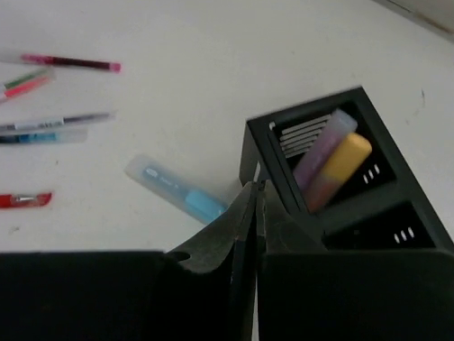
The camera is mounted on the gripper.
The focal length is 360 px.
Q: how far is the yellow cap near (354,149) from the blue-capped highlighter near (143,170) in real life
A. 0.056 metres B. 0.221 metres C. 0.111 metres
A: B. 0.221 metres
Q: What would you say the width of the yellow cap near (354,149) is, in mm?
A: 22 millimetres
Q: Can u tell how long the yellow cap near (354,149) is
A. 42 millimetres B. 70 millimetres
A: A. 42 millimetres
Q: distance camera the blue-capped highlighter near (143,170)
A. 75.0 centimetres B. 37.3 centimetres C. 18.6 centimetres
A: B. 37.3 centimetres
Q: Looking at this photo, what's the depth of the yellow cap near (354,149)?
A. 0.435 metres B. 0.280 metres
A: B. 0.280 metres
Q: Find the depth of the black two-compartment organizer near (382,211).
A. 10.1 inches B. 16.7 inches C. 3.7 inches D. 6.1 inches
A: A. 10.1 inches
